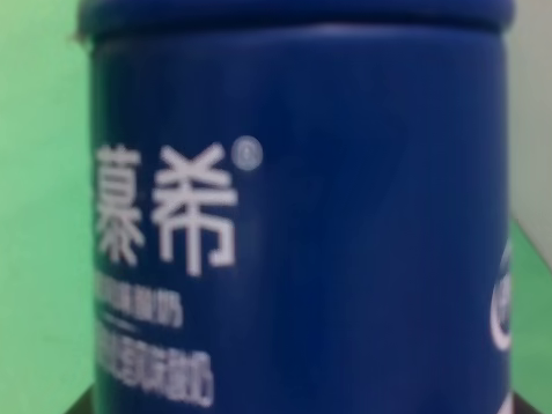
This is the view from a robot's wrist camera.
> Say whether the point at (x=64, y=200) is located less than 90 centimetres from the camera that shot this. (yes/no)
Yes
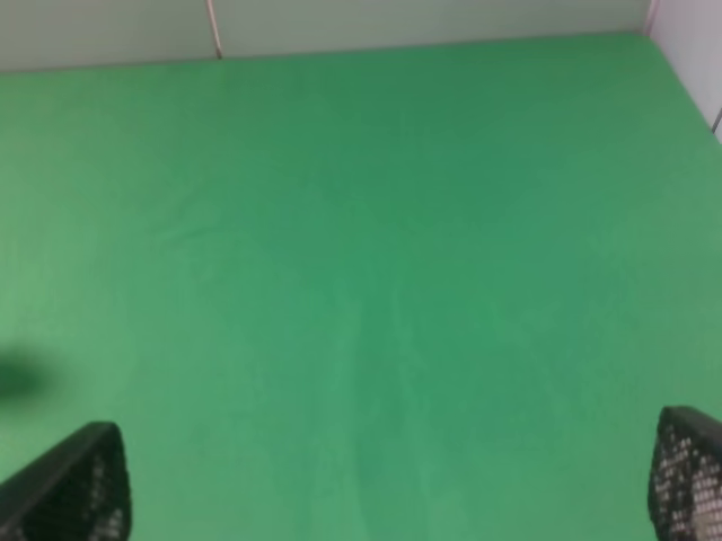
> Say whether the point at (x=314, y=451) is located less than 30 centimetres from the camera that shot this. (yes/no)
No
